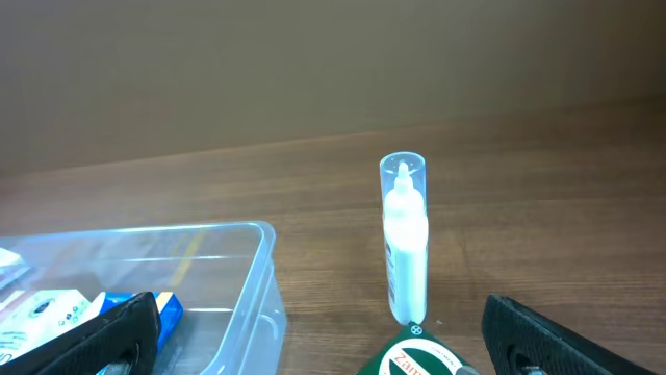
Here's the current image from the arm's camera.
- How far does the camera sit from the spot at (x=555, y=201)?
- 36.8 cm
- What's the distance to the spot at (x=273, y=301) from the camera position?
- 26.9 cm
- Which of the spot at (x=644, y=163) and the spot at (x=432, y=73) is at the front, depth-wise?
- the spot at (x=644, y=163)
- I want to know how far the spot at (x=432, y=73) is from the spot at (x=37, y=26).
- 64.7 cm
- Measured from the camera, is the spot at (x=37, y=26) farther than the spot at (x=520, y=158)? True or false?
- true
